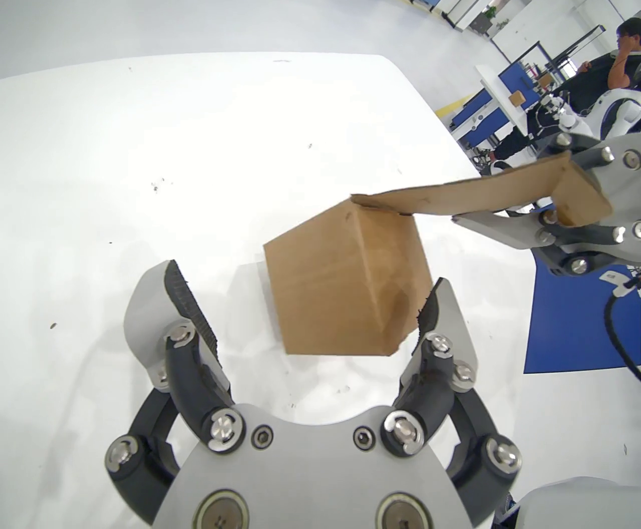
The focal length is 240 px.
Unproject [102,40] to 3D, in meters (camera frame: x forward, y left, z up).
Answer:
(0.889, 0.886, 0.974)

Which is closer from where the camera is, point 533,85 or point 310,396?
point 310,396

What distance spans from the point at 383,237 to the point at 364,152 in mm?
254

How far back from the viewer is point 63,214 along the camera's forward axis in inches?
5.62

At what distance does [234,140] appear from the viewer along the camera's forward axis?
0.751 ft

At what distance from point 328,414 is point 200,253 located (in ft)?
0.516

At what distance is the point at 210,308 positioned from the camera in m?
0.168

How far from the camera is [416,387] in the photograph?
6.9 cm

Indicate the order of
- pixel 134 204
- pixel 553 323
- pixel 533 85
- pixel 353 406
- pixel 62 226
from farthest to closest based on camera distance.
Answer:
pixel 533 85 → pixel 553 323 → pixel 353 406 → pixel 134 204 → pixel 62 226

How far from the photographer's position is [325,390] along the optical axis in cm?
18.9

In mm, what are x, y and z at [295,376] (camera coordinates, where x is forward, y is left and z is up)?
(181, 12, -81)

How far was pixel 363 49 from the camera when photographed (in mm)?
2153

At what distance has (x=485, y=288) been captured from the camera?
373 mm

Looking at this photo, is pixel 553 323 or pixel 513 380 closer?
pixel 513 380

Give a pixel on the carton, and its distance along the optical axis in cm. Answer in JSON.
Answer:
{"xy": [345, 281], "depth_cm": 12.7}

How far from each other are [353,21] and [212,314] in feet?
11.076

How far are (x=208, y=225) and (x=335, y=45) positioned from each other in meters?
2.533

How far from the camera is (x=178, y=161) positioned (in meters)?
0.194
